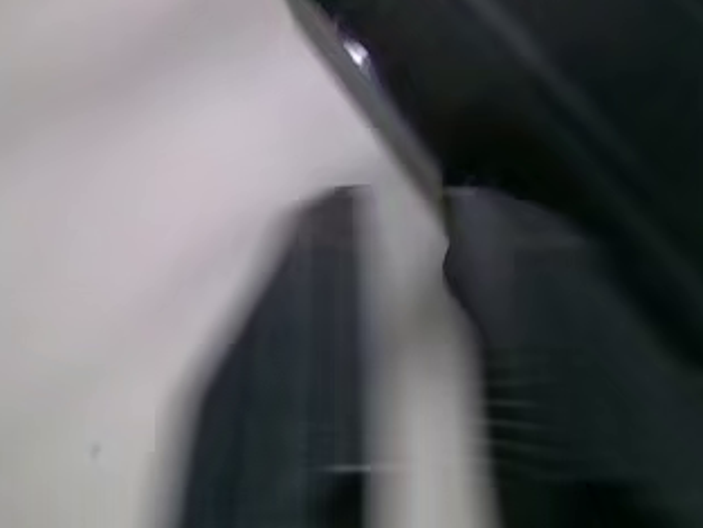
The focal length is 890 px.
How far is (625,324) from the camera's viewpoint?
71 mm

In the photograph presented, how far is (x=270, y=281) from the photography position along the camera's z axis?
0.079m

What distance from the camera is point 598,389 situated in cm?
6.7

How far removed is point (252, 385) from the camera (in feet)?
0.226

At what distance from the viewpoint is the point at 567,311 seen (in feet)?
0.235

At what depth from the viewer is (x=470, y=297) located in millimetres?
73
